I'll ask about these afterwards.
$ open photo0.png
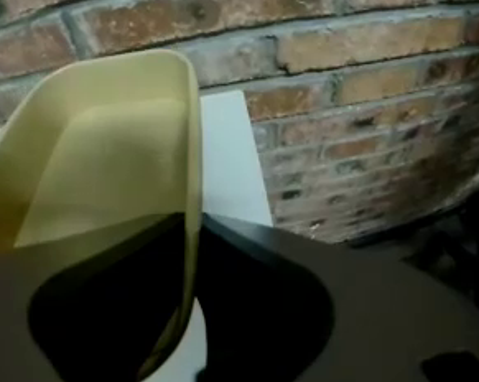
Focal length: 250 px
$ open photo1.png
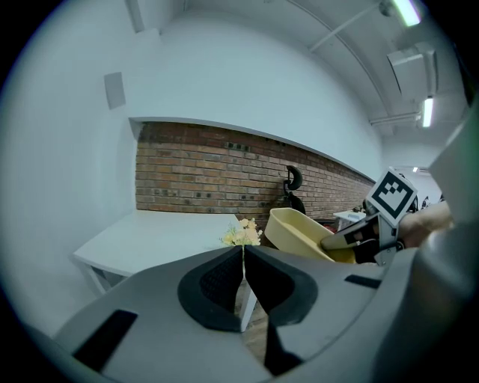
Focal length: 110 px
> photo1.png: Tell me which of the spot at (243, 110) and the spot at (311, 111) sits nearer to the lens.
spot at (243, 110)
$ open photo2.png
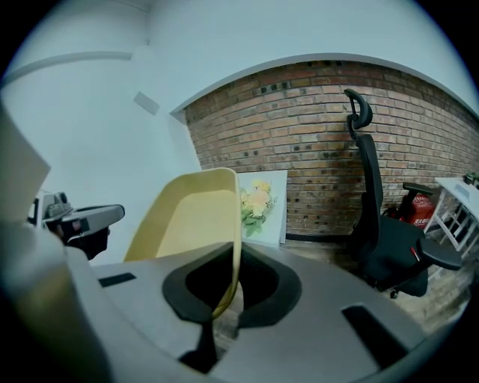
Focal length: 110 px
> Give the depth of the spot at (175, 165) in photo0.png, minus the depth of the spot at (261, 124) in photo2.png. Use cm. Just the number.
-54.7
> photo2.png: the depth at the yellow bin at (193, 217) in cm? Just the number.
16.6
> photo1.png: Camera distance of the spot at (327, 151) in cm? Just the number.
102.8
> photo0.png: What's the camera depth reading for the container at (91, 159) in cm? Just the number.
14.9
